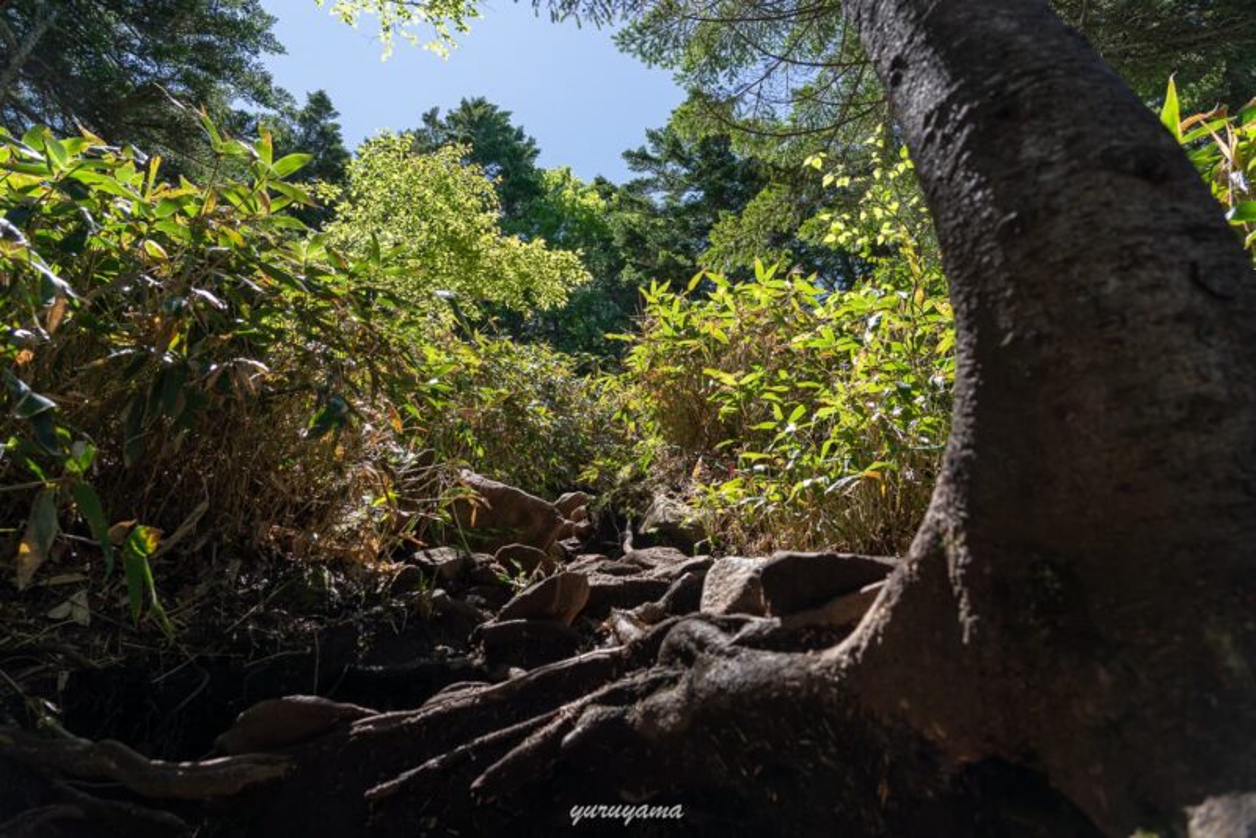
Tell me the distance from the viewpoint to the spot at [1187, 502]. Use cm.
157.8 cm.

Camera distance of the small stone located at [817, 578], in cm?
229.2 cm.

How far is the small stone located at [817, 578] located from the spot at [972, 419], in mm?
683 mm.

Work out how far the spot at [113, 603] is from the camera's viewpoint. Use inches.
97.0 in.

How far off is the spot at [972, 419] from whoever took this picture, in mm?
1748 mm.

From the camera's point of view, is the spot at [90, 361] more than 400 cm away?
No.

